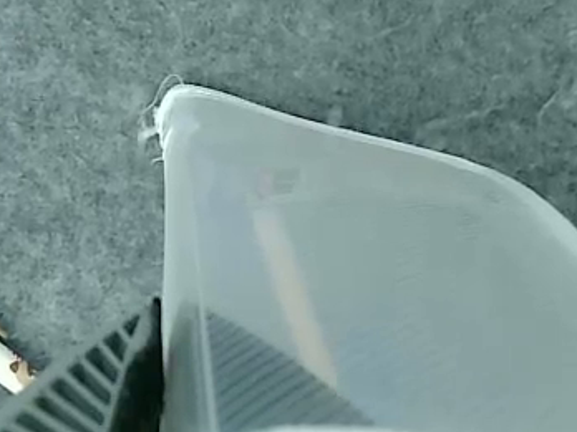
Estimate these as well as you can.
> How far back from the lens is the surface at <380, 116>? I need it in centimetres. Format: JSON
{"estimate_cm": 26.0}
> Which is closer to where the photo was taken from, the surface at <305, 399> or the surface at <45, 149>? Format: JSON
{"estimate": "surface at <305, 399>"}
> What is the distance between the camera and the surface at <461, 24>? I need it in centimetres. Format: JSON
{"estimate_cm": 26.3}
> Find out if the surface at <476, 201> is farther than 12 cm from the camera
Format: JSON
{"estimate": true}
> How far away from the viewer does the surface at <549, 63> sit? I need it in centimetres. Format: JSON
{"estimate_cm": 26.6}
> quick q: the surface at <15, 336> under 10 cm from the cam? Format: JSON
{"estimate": false}
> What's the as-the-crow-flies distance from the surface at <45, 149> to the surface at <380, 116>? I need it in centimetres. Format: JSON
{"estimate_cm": 11.4}
